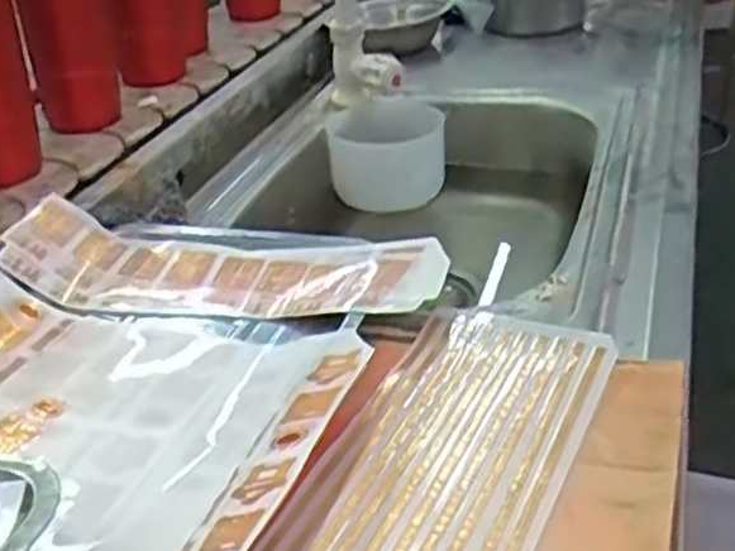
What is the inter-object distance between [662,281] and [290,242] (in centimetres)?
26.5

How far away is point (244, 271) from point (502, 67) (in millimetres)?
571

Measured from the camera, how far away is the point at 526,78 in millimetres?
1079

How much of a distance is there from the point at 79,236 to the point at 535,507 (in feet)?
1.36

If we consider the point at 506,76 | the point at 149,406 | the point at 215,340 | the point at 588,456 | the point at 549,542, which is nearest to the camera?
the point at 549,542

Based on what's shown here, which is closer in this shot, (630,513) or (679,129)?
(630,513)

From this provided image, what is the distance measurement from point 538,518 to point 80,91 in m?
0.66

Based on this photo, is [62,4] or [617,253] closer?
[617,253]

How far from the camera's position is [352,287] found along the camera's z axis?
589 millimetres

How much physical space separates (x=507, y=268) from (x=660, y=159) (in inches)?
9.30

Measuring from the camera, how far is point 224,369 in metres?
0.55

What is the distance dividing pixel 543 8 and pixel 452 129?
8.97 inches

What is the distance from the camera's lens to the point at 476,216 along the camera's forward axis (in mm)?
974

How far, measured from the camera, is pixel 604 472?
44.8 centimetres

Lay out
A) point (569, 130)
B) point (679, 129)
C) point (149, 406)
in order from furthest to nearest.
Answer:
point (569, 130), point (679, 129), point (149, 406)

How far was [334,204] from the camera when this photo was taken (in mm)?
908

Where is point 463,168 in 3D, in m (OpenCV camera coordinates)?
(0.104, -0.116, 0.968)

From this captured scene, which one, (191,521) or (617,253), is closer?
(191,521)

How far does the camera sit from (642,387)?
501 mm

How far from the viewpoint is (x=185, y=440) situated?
502 millimetres

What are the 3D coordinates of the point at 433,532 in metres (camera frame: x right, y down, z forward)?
(0.031, 0.123, 0.426)

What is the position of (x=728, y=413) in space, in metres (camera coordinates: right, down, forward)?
(0.585, 0.225, 1.446)

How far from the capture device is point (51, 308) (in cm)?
62.6
